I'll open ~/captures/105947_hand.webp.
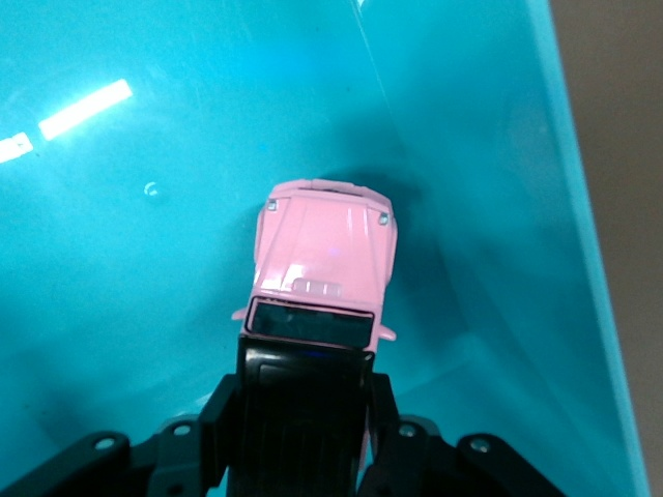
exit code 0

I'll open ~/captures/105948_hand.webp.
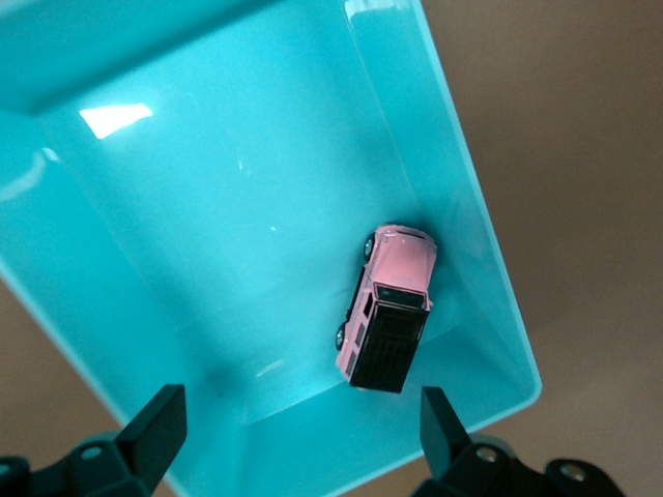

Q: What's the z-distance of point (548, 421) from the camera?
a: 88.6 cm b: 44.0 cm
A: b: 44.0 cm
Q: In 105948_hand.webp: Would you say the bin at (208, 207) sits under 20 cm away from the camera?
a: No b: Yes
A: a: No
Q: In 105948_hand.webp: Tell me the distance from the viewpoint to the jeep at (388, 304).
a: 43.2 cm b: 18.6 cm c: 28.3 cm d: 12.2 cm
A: c: 28.3 cm
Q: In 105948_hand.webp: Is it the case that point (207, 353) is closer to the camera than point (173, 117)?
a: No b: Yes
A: a: No
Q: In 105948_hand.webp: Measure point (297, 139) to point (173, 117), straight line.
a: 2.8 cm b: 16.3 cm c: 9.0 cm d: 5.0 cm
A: c: 9.0 cm
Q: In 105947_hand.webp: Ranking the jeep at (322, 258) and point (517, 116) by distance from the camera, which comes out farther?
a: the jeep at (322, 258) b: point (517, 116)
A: a: the jeep at (322, 258)
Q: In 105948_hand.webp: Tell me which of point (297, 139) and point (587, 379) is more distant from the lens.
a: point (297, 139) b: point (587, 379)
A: b: point (587, 379)
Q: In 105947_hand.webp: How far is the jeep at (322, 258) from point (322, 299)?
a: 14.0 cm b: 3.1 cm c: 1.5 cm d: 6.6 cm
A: c: 1.5 cm
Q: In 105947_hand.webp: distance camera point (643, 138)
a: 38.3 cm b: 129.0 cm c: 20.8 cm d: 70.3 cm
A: c: 20.8 cm
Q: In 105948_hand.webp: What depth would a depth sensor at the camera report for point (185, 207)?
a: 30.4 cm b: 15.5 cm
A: a: 30.4 cm
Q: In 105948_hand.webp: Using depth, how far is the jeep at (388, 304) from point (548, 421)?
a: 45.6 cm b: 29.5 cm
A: b: 29.5 cm
